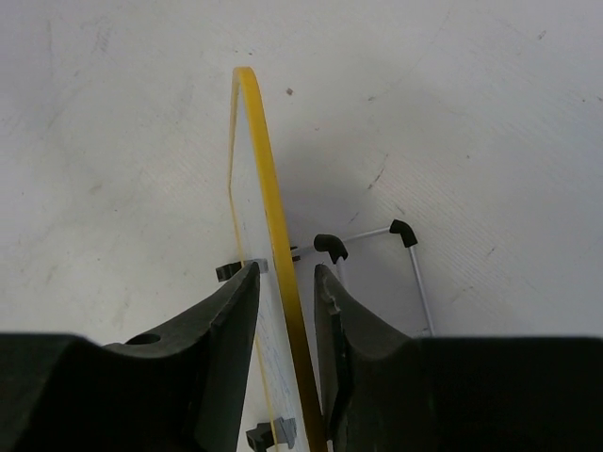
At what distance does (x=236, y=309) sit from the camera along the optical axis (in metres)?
0.100

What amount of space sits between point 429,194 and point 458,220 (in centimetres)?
3.1

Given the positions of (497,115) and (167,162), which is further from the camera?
(167,162)

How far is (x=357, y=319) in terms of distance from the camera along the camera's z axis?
9.1 centimetres

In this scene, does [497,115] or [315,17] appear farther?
[315,17]

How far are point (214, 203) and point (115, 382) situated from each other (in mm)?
319

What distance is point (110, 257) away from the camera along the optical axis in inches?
15.26

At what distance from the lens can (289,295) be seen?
4.37 inches

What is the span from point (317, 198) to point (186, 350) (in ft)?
0.878

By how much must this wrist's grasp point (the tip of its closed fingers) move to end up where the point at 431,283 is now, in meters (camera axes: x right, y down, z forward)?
(0.110, 0.025, 0.146)

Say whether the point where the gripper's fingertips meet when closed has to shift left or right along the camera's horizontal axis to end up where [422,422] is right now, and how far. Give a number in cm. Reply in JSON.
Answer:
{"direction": "right", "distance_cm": 1.9}

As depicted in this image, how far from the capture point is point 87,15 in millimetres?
399

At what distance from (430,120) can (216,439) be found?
0.282m

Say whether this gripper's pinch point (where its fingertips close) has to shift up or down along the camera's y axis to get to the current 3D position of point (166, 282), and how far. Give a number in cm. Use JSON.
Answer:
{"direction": "down", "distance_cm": 3.5}

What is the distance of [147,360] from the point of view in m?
0.044

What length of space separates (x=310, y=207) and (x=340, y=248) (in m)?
0.045

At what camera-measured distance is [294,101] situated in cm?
33.0

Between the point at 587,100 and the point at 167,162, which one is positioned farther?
the point at 167,162

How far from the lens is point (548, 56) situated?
0.273m

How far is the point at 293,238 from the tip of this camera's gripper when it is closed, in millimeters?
180

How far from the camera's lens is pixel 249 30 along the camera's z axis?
1.125 feet

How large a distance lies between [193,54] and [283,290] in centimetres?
33.1

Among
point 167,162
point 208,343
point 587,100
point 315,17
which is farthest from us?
point 167,162

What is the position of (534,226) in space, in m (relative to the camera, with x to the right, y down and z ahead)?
(0.175, -0.004, 0.275)

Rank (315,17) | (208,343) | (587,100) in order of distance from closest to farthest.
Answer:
(208,343) < (587,100) < (315,17)

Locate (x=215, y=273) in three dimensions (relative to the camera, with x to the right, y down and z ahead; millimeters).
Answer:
(-82, 40, 352)

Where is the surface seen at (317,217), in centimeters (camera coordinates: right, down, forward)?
(1.3, -1.3, 32.3)
